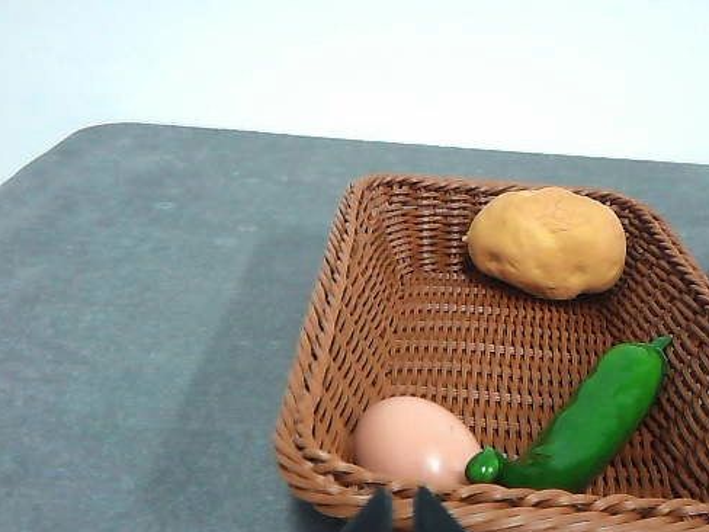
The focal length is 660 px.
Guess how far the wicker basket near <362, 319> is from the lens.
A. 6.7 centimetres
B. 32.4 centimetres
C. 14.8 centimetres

B

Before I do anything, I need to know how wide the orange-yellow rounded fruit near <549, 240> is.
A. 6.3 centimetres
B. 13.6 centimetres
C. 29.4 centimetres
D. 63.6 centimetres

A

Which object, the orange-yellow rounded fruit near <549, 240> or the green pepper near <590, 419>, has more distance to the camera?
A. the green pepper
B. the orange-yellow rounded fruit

B

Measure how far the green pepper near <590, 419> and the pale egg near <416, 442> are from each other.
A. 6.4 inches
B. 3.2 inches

B

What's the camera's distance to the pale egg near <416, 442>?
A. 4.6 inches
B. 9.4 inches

B

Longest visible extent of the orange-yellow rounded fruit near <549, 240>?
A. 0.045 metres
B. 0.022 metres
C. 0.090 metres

C

